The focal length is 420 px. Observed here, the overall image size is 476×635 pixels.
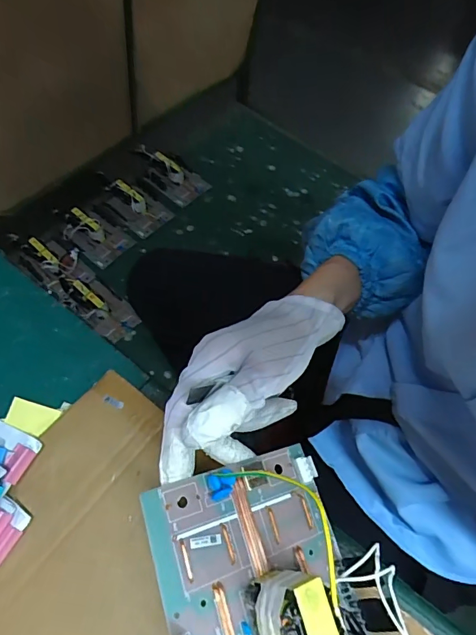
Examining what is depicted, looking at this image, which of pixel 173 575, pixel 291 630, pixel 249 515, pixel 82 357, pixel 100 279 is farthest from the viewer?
pixel 100 279

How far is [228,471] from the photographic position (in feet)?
0.856

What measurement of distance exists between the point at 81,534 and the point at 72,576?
0.025 m

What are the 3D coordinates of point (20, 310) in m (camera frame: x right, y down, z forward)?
(-0.208, -0.006, 0.405)

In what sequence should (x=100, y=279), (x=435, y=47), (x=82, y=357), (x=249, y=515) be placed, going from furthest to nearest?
1. (x=435, y=47)
2. (x=100, y=279)
3. (x=82, y=357)
4. (x=249, y=515)

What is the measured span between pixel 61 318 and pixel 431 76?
7.591 ft

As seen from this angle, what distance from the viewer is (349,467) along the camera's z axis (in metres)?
0.438

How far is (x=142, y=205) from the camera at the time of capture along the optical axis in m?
1.073

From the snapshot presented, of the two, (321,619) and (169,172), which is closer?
(321,619)

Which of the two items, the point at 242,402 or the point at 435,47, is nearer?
the point at 242,402

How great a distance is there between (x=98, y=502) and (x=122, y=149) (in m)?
1.031

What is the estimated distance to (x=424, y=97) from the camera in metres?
1.921

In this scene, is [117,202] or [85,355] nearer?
[85,355]

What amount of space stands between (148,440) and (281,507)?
122 mm

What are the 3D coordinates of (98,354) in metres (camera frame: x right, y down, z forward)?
(-0.123, 0.032, 0.374)

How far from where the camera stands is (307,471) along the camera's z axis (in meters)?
0.276

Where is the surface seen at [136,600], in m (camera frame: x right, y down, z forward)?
(-0.067, 0.188, 0.281)

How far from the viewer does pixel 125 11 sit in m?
0.802

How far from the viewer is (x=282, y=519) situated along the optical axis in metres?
0.260

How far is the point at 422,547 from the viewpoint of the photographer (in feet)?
1.280

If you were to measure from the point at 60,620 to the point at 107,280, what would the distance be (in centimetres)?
80.8

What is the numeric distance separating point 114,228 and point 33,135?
0.304m

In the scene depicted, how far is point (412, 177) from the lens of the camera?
0.324 m
